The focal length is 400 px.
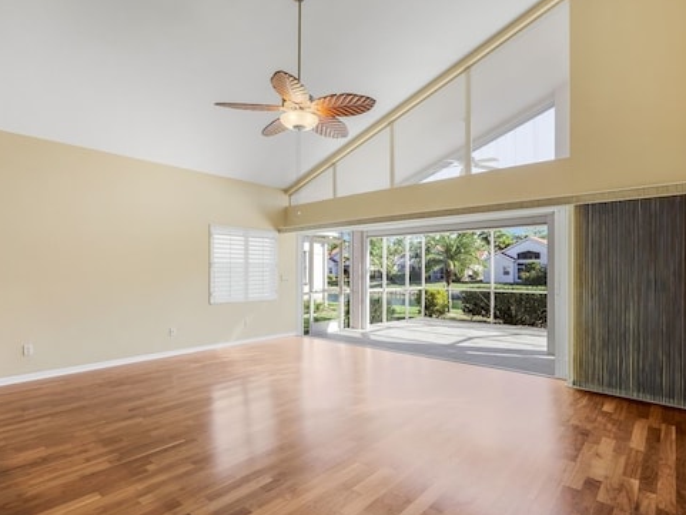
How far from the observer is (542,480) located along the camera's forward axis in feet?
7.97

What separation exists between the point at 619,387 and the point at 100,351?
6216mm

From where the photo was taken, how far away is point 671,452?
9.09 ft

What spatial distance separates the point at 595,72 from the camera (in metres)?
4.17

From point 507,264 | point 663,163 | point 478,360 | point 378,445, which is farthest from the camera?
point 507,264

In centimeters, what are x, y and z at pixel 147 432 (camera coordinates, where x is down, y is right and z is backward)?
(142, -157, -326)

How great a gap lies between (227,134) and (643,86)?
492 centimetres

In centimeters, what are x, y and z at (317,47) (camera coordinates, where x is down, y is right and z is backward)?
(-227, -27, -442)

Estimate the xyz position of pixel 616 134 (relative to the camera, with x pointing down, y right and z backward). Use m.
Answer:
(-1.24, 2.78, -3.99)

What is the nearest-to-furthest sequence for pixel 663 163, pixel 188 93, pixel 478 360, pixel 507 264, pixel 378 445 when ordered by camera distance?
pixel 378 445 → pixel 663 163 → pixel 188 93 → pixel 478 360 → pixel 507 264

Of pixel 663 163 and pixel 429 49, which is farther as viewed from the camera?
pixel 429 49

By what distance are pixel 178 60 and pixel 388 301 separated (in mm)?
6842

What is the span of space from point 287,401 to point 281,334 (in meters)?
3.75

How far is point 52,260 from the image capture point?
5.02 m

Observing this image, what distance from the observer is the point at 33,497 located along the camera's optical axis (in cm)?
237

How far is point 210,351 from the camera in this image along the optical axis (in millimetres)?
6422

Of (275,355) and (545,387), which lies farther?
(275,355)

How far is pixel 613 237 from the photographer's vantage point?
4.04 meters

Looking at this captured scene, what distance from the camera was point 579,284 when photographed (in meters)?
4.28

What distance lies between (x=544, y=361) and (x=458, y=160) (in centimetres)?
307

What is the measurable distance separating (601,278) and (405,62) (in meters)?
3.40

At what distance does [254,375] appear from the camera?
495cm
